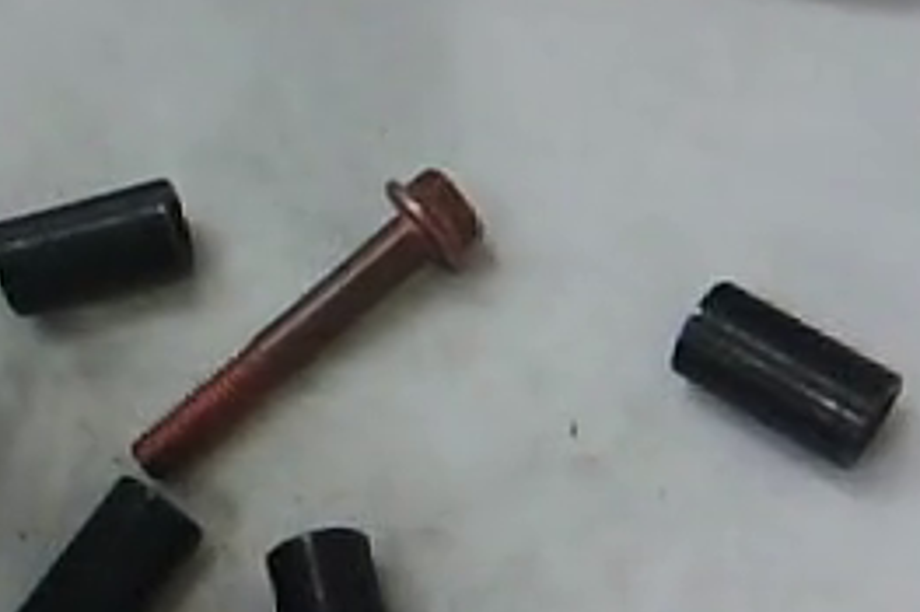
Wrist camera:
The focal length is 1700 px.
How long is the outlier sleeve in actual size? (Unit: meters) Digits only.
0.036
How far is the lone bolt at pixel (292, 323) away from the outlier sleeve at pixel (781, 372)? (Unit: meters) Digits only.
0.086
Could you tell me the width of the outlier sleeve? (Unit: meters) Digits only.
0.018
